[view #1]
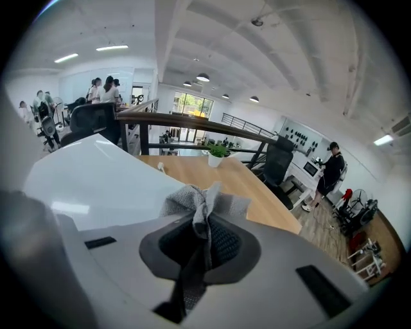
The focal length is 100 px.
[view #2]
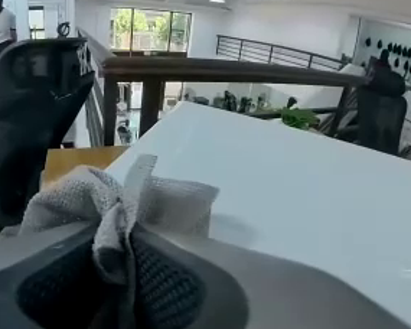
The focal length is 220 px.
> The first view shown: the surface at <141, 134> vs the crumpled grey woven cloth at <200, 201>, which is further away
The surface at <141, 134>.
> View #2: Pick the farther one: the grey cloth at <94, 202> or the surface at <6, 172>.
The surface at <6, 172>.
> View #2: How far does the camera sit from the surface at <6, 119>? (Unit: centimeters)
Around 40.1 cm.
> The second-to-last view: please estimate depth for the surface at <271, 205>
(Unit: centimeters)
Around 53.5 cm.
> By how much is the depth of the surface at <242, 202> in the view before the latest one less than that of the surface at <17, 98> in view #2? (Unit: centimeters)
28.6 cm.
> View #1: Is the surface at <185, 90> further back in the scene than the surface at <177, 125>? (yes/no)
Yes.
